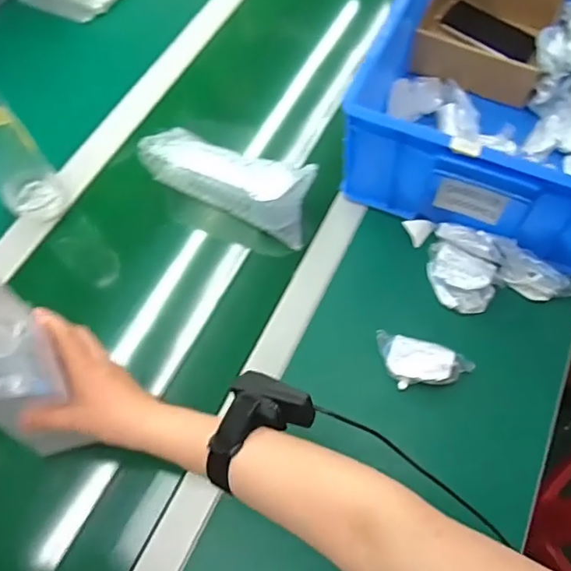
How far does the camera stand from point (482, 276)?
58.8cm

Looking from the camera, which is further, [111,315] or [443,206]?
[111,315]

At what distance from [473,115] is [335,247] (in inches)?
10.86

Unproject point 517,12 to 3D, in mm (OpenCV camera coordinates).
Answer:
(370, -436, 796)

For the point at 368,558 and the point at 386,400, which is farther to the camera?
the point at 386,400

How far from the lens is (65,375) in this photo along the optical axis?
464mm

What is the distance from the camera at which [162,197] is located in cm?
83.0

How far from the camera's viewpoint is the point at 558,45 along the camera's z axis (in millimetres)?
671

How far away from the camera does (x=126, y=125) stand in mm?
768

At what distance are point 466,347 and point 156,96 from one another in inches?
22.23

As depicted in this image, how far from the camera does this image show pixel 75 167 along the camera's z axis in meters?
0.73

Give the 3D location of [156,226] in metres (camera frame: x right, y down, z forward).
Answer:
(-0.196, -0.093, 0.859)

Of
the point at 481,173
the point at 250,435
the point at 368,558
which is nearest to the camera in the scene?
the point at 368,558

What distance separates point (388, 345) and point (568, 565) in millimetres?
745

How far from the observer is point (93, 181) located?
748 millimetres

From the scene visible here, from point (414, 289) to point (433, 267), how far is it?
46 mm

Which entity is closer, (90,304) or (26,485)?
(90,304)

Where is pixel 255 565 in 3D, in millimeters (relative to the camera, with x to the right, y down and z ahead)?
(-27, 275, 524)

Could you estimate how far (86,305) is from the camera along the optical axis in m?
0.88

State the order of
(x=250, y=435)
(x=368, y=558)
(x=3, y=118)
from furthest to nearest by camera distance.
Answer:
(x=3, y=118) → (x=250, y=435) → (x=368, y=558)

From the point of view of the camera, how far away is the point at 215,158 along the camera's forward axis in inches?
26.38

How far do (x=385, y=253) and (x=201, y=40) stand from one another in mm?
450

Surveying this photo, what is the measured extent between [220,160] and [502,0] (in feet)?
1.76
